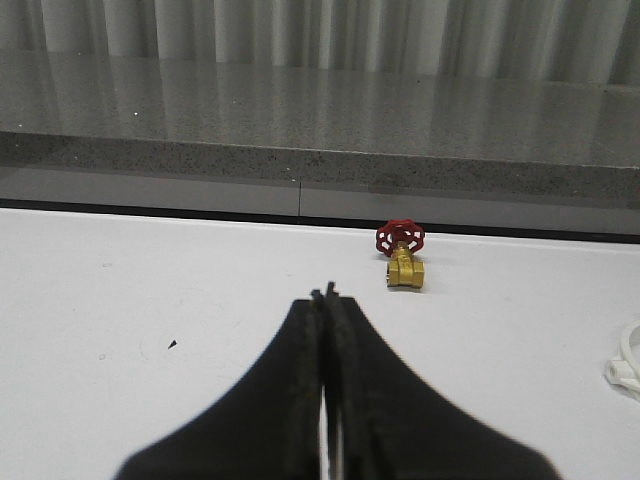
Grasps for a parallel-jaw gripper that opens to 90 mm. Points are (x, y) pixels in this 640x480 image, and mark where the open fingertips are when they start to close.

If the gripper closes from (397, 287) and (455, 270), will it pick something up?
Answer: No

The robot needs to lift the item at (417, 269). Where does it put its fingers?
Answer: [[363, 243], [425, 257]]

